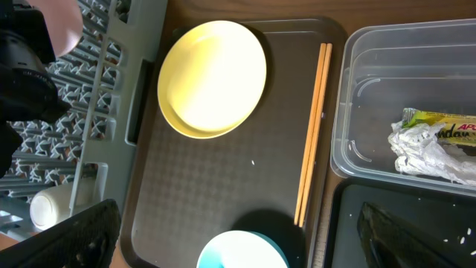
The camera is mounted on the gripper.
[INFO] the yellow plate seen at column 212, row 77 width across: 19 cm
[INFO] distance from the chopstick seen at column 323, row 73 to the yellow plate seen at column 212, row 77: 17 cm
[INFO] depth to the yellow plate seen at column 212, row 77: 38 cm
